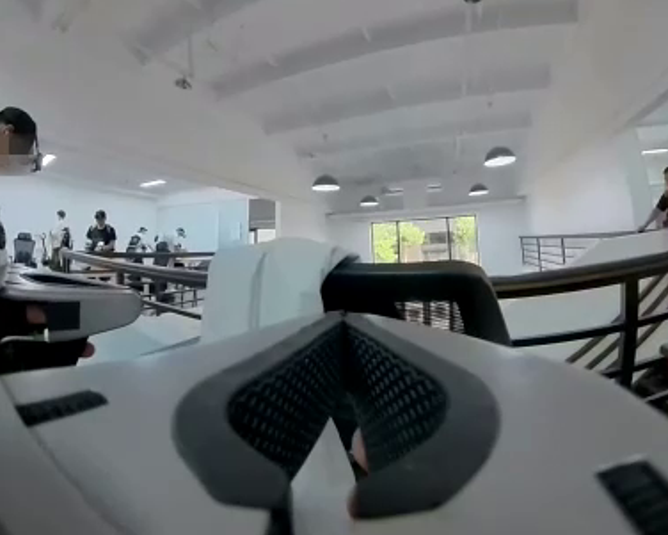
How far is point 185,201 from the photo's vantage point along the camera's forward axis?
6169 mm

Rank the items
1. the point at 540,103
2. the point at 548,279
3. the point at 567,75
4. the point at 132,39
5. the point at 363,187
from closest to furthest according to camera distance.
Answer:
the point at 548,279 < the point at 132,39 < the point at 567,75 < the point at 540,103 < the point at 363,187

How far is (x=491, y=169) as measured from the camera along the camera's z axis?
5.88m

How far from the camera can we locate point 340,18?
7.480 feet

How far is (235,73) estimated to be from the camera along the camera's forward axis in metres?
3.34

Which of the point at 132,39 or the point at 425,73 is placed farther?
the point at 425,73

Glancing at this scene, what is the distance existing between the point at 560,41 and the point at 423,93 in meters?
2.36

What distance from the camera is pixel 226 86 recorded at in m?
3.63

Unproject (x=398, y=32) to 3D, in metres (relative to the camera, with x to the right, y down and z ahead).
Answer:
(0.846, -2.946, 2.494)

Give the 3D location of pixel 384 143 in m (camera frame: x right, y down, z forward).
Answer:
(1.102, -2.632, 5.229)

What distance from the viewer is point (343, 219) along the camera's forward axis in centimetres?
737.7

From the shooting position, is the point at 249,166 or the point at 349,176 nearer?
the point at 249,166

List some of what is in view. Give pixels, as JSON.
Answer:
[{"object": "garment", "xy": [260, 281]}, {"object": "railing", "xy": [658, 274]}]

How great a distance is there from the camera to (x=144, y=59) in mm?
2541

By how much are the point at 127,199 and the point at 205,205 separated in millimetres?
2091

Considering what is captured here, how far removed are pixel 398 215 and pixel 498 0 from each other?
540.2 cm

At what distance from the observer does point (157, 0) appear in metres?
1.63

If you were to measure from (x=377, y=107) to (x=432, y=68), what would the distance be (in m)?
1.24
